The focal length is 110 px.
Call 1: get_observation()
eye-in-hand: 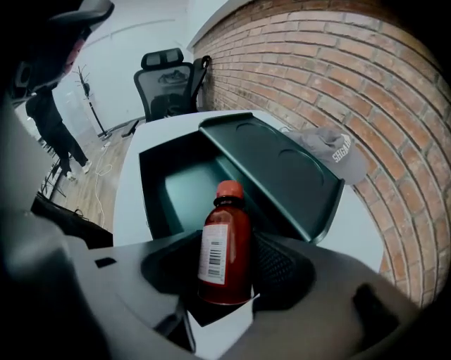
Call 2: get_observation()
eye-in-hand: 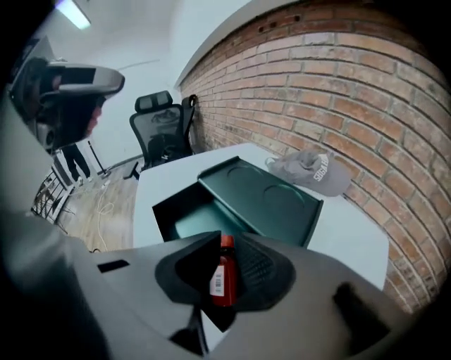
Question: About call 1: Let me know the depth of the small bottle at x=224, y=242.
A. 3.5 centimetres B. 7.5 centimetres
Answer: B

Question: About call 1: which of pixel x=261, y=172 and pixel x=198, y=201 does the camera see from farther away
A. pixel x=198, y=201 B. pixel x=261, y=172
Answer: A

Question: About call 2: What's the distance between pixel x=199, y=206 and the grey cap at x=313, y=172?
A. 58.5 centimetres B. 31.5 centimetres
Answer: B

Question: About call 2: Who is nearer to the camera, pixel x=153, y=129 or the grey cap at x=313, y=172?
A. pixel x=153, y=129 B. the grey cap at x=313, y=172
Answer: B

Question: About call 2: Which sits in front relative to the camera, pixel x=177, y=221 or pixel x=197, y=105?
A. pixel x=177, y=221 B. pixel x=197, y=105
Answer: A

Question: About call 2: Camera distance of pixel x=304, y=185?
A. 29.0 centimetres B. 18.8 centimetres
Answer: A

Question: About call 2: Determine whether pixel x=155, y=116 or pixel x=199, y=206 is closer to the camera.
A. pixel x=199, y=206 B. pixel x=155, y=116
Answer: A

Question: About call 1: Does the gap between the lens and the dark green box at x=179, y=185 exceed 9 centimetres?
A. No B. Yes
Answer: B

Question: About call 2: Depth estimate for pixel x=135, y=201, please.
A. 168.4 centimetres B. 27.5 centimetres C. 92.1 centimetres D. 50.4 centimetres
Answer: B

